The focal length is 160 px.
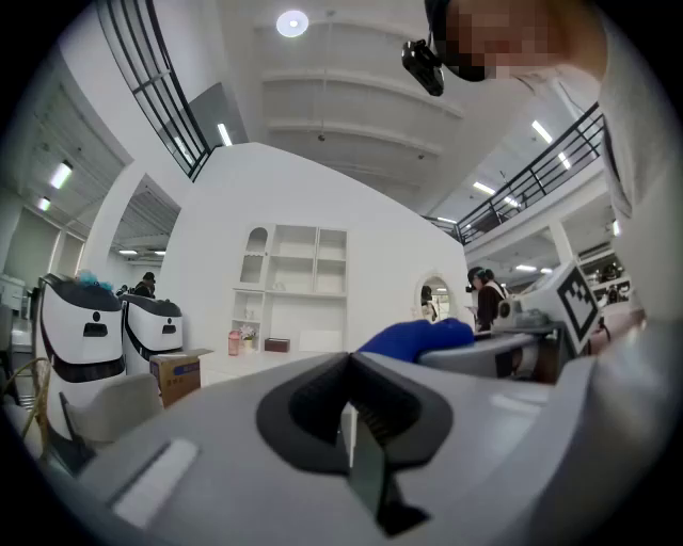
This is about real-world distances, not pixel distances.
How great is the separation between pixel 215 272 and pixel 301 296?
101.1 centimetres

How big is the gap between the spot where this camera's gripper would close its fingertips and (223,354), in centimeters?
130.3

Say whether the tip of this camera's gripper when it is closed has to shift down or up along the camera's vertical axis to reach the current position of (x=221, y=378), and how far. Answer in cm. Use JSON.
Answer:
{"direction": "down", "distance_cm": 59.7}

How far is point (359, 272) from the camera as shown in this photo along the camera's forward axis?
169.6 centimetres

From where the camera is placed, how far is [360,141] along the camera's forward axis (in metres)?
4.125

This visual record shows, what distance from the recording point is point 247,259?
1305mm

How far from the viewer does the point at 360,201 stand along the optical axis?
198.9cm

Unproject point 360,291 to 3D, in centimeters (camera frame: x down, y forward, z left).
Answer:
(19.9, 163.9, -15.4)

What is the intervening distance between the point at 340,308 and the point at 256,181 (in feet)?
6.517

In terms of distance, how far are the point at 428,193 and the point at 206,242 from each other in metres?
6.759

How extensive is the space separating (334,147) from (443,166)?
3.812 metres

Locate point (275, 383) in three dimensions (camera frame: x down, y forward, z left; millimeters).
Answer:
(51, 61, 32)

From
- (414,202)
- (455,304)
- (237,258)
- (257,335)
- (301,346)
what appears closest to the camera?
(257,335)

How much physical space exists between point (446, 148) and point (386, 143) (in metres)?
2.086

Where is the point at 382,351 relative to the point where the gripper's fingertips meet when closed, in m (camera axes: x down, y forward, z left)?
(0.005, 0.000, -0.020)

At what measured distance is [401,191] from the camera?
5694 mm

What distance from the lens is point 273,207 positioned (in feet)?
5.784

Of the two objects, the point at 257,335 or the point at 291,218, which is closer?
the point at 257,335

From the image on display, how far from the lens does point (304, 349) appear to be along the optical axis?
1379 millimetres

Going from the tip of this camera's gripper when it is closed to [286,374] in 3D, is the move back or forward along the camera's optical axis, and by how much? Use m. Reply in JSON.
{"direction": "back", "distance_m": 0.039}

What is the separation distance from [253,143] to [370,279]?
117.28 inches

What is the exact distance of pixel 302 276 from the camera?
5.236ft

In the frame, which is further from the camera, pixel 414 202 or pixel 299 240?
pixel 414 202

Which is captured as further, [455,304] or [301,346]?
[455,304]

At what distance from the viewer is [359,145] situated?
4.246m

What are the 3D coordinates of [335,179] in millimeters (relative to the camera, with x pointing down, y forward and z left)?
(-1289, 2040, 134)

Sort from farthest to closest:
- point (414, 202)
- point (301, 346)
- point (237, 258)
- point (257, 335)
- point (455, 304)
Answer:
1. point (414, 202)
2. point (455, 304)
3. point (237, 258)
4. point (301, 346)
5. point (257, 335)
